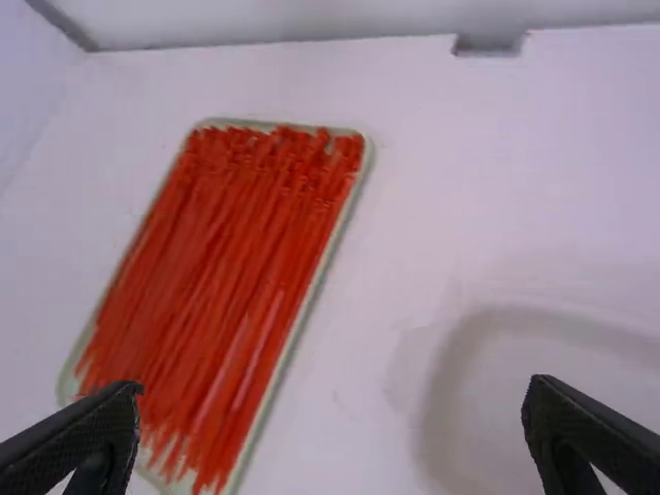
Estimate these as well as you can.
### how much further does the gripper need to advance to be level with the white bowl at pixel x=536, y=361
Give it in millimeters.
roughly 144 millimetres

### gripper has to go right for the white bowl at pixel x=536, y=361? Answer yes or no.
yes

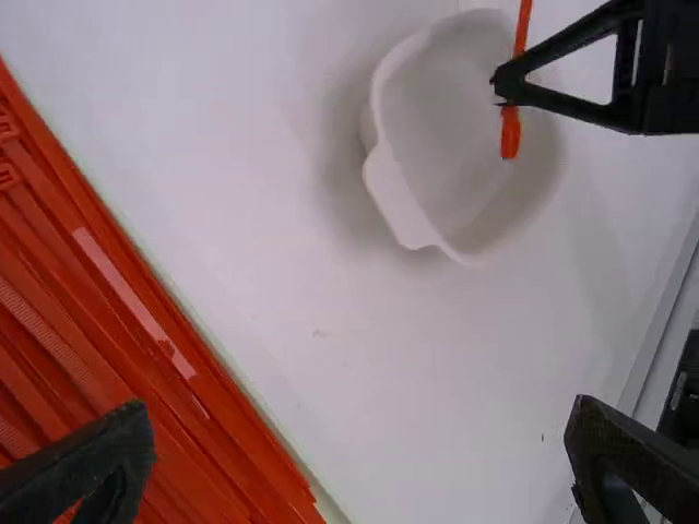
### how much further does the gripper need to advance to be level with the bowl at pixel x=415, y=209
Give it in millimeters.
roughly 157 millimetres

### gripper has to go right for the bowl at pixel x=415, y=209? Answer yes or no.
yes

